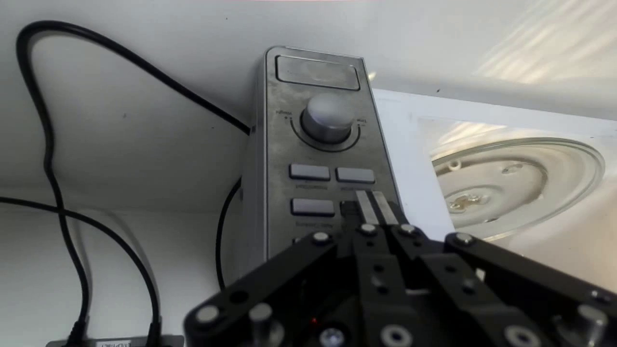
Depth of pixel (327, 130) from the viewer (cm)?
19.4 cm

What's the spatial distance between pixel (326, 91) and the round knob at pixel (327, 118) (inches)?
1.5 in

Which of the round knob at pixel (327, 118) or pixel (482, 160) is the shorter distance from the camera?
the round knob at pixel (327, 118)

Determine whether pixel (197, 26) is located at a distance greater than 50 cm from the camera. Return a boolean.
false

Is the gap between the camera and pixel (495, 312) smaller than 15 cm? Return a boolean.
true

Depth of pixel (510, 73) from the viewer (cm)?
30.1 cm

